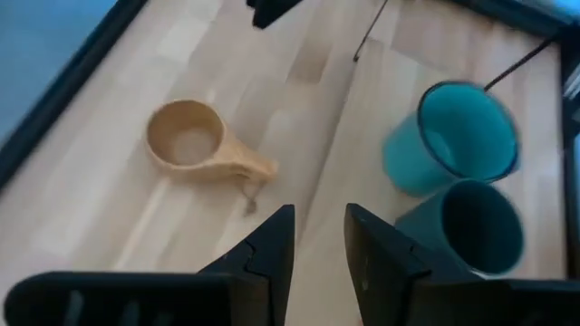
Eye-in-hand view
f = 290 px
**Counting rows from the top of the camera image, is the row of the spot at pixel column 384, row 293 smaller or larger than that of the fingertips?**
larger

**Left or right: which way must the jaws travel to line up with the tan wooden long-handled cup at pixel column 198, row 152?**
left

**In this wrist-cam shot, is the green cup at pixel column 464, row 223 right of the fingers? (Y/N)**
Y

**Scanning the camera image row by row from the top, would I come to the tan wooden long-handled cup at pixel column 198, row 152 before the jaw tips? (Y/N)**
Y

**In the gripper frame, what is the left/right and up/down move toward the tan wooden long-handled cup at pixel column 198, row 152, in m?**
left by 0.134 m, then down by 0.057 m

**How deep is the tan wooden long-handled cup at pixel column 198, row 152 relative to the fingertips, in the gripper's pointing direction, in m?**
0.266 m

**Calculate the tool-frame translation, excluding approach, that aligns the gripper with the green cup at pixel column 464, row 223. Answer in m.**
right by 0.159 m, then down by 0.096 m

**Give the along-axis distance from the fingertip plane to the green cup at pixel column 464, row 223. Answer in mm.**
156 mm

